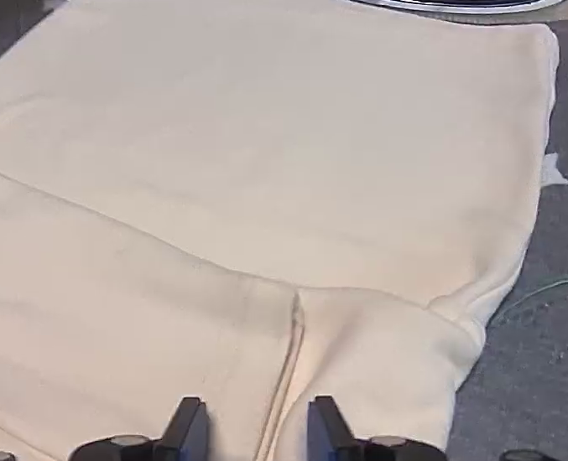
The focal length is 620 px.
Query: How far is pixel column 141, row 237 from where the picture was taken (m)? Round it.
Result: 0.21 meters
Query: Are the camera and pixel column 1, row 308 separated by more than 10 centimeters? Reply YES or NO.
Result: YES
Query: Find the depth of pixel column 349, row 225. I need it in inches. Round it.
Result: 9 inches
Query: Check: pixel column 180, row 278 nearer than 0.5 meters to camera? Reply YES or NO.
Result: YES
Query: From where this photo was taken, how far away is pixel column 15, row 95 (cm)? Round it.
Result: 29 centimeters
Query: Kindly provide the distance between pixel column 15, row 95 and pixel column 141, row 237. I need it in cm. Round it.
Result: 14 centimeters
